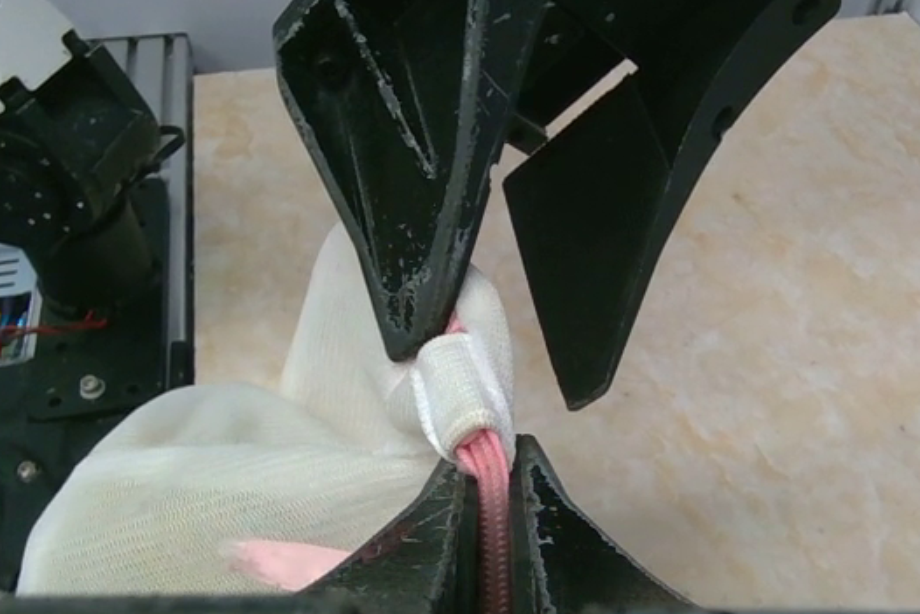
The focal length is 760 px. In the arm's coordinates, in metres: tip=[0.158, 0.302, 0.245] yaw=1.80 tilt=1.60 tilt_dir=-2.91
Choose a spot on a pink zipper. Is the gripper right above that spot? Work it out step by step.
Pink zipper: pixel (487, 474)
Going straight down, the gripper lands at: (499, 452)
Gap right in the picture: about -0.002 m
Gap up in the picture: about -0.019 m
Picture right, in the arm's axes = (cos(yaw), sin(yaw)) = (cos(1.80), sin(1.80)) = (-0.227, 0.974)
Picture up, in the arm's axes = (-sin(yaw), cos(yaw)) = (-0.974, -0.227)
Move = gap right * picture right + gap up * picture up = -0.002 * (-0.227, 0.974) + (-0.019) * (-0.974, -0.227) = (0.019, 0.002) m
Target = tip + move = (0.158, 0.302) + (0.019, 0.002) = (0.177, 0.304) m
Length of the move = sqrt(0.019^2 + 0.002^2) = 0.019 m
Lined up (within 0.02 m)? 0.019 < 0.02, so yes
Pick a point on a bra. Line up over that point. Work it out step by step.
Bra: pixel (287, 562)
Going straight down, the gripper lands at: (499, 452)
Gap right in the picture: about -0.039 m
Gap up in the picture: about -0.019 m
Picture right, in the arm's axes = (cos(yaw), sin(yaw)) = (cos(1.80), sin(1.80)) = (-0.227, 0.974)
Picture up, in the arm's axes = (-sin(yaw), cos(yaw)) = (-0.974, -0.227)
Move = gap right * picture right + gap up * picture up = -0.039 * (-0.227, 0.974) + (-0.019) * (-0.974, -0.227) = (0.027, -0.034) m
Target = tip + move = (0.158, 0.302) + (0.027, -0.034) = (0.185, 0.268) m
Length of the move = sqrt(0.027^2 + (-0.034)^2) = 0.043 m
Already lined up (within 0.02 m)? 0.043 >= 0.02, so no
